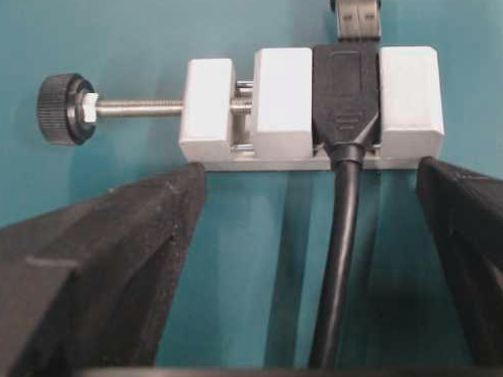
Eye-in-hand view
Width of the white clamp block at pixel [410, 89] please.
1.4 cm
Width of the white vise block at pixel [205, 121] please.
1.2 cm
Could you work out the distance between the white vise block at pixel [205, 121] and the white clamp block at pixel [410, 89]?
5.1 cm
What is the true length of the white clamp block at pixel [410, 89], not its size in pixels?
2.8 cm
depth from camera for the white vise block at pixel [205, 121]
16.2 cm
